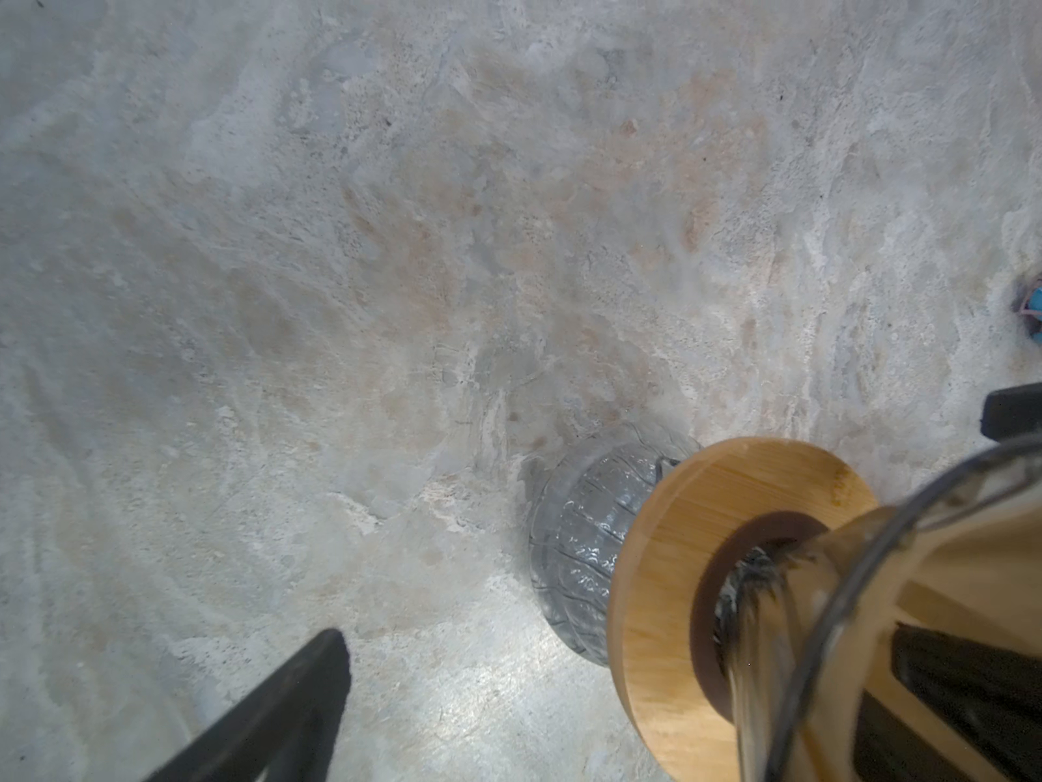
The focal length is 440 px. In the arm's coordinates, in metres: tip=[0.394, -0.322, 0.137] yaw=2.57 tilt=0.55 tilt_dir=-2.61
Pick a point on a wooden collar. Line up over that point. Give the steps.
Wooden collar: at (678, 541)
Where the gripper would land: (491, 517)
Gap right in the picture ≈ 0.038 m
Gap up in the picture ≈ 0.015 m (measured in the arm's xy plane; from this camera angle, the point appears below the landing spot)
Picture right, in the arm's axes = (cos(yaw), sin(yaw)) = (cos(2.57), sin(2.57)) = (-0.841, 0.541)
Picture up, in the arm's axes = (-sin(yaw), cos(yaw)) = (-0.541, -0.841)
Move = gap right · picture right + gap up · picture up = 0.038 · (-0.841, 0.541) + 0.015 · (-0.541, -0.841) = (-0.040, 0.008) m
Goal = tip + move = (0.394, -0.322) + (-0.040, 0.008) = (0.354, -0.314) m
Length of the move = √((-0.040)² + 0.008²) = 0.041 m
Lined up before moving (within 0.02 m)? 0.041 ≥ 0.02, so no
